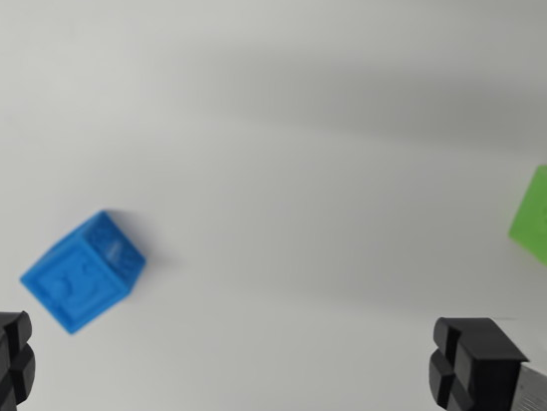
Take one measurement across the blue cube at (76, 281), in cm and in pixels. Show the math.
Actual size ≈ 7.3 cm
Edge pixels: (46, 308), (127, 239)
Apparent size = sqrt((127 - 46)^2 + (308 - 239)^2) = 106 px
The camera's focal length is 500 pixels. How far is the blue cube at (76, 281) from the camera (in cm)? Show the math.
Distance from the camera = focal length * actual size / apparent size = 500 * 7.3 / 106 = 34.4 cm
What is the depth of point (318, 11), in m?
0.338
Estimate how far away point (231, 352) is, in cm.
41.1
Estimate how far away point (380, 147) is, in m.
0.362
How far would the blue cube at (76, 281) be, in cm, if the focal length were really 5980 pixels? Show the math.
Distance from the camera = focal length * actual size / apparent size = 5980 * 7.3 / 106 = 411.8 cm
